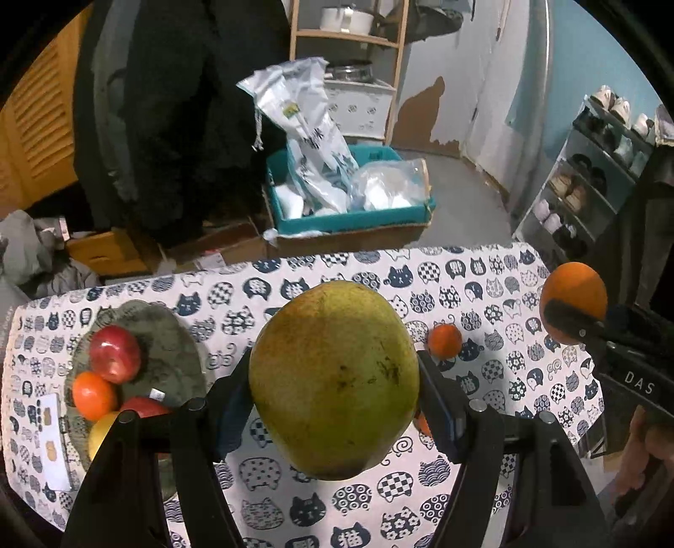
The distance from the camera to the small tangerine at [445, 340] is 29.4 cm.
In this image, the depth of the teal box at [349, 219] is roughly 48.7 cm.
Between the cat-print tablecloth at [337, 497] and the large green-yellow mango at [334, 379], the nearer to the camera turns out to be the large green-yellow mango.
